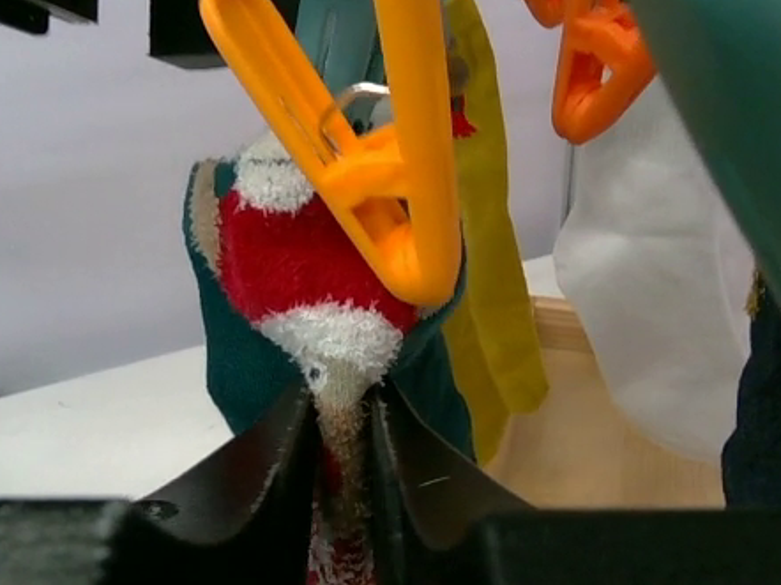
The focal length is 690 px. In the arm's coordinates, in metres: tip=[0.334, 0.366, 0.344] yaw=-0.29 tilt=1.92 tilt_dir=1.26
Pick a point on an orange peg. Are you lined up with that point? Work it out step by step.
Orange peg: at (394, 172)
Where the gripper would land if it went straight down: (343, 378)
Offset right in the picture ≈ 0.013 m
Offset up in the picture ≈ -0.014 m, ignoring height (the point only appears above the landing spot because of the viewpoint)
Picture right, in the arm's axes = (cos(yaw), sin(yaw)) = (cos(-0.29), sin(-0.29)) = (0.958, -0.286)
Picture up, in the arm's axes = (-sin(yaw), cos(yaw)) = (0.286, 0.958)
Move = offset right × picture right + offset up × picture up = 0.013 × (0.958, -0.286) + (-0.014) × (0.286, 0.958) = (0.008, -0.017) m
Goal = tip + move = (0.334, 0.366) + (0.008, -0.017) = (0.342, 0.349) m
Length of the move = √(0.008² + (-0.017)²) = 0.019 m
Lined up (within 0.02 m)? 0.019 < 0.02, so yes
